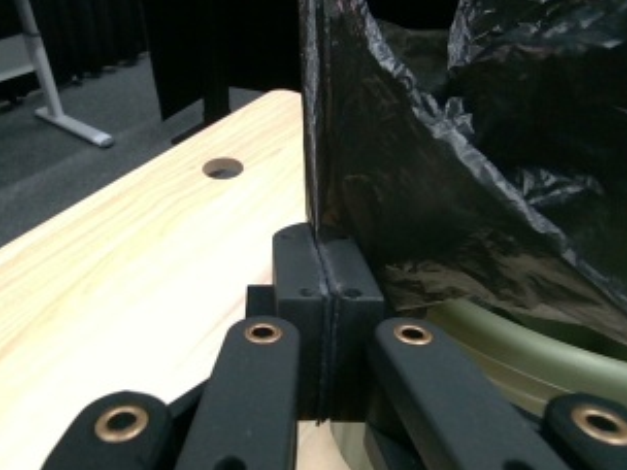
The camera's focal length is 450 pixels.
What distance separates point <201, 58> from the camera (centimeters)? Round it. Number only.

165

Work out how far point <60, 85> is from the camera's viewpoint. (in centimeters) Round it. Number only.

227

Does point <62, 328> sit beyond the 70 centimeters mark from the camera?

No.

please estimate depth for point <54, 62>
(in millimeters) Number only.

2192

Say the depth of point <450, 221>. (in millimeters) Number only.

94

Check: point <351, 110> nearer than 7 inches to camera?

Yes.

